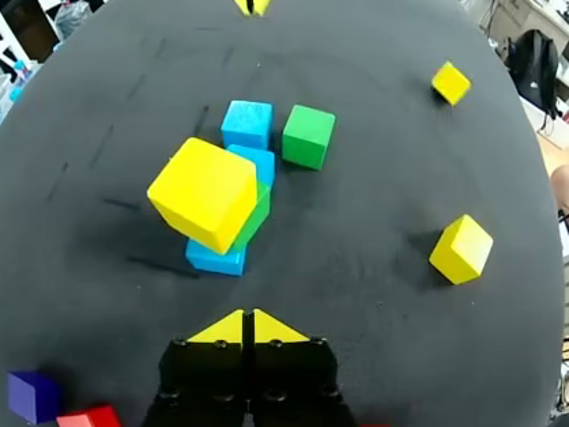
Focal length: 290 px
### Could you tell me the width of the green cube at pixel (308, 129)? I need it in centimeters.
3.0

